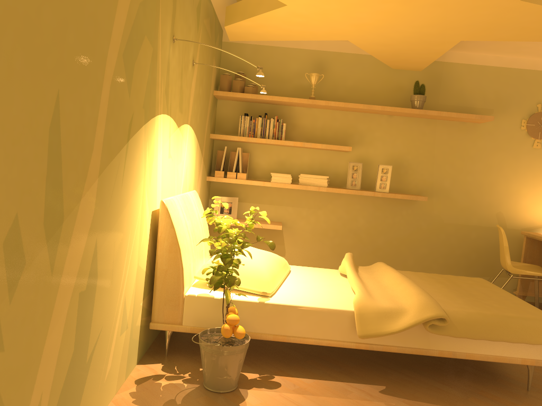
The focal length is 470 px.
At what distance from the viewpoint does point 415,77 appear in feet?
15.1

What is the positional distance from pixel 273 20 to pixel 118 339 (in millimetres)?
2353

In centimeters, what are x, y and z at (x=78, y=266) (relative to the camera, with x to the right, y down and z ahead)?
(-67, 22, 163)

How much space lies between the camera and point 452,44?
350 centimetres

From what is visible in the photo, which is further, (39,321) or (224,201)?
(224,201)

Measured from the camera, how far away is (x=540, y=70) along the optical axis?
4588 mm

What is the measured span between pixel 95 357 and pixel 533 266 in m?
3.95

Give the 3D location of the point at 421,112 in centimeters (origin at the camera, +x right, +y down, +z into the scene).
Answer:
(139, -84, 434)

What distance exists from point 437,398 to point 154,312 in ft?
5.17

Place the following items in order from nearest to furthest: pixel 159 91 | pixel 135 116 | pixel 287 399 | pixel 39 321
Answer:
pixel 39 321, pixel 135 116, pixel 287 399, pixel 159 91

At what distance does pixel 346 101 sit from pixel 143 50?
2.85 m

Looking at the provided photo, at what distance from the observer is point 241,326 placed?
7.45ft

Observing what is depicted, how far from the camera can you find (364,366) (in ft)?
9.14

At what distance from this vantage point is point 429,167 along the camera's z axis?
4.68 m

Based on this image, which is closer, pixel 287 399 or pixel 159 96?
pixel 287 399

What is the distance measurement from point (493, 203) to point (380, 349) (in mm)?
2783

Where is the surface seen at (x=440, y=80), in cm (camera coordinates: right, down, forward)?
(166, -120, 461)

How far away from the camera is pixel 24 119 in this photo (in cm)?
120

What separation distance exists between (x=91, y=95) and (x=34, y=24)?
41 cm

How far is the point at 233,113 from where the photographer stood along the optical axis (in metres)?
4.66

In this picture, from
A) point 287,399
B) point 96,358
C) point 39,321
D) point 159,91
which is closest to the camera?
point 39,321

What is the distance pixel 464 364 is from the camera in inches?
116

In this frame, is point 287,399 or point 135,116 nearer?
point 135,116
